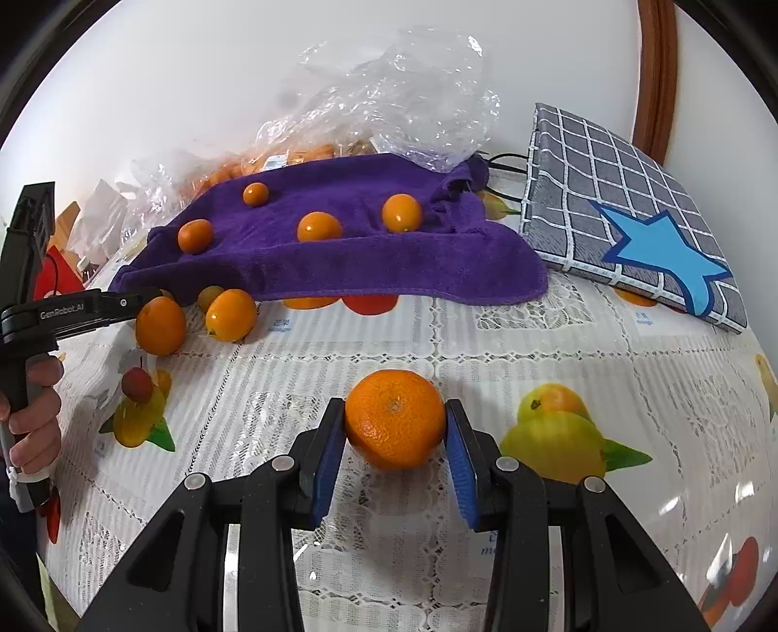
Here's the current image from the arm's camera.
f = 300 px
Prompt: Which one is more distant from the lens: the blue star at <631, 233> or the mandarin at <394, 426>?
A. the mandarin
B. the blue star
Response: B

Prompt: Determine the physical width of the mandarin at <394, 426>.
A. 3.6 cm
B. 22.1 cm
C. 6.5 cm
D. 12.0 cm
Response: A

Prompt: The towel at <365, 257> is how far from the camera?
A. 83.0 cm
B. 38.4 cm
C. 17.8 cm
Response: C

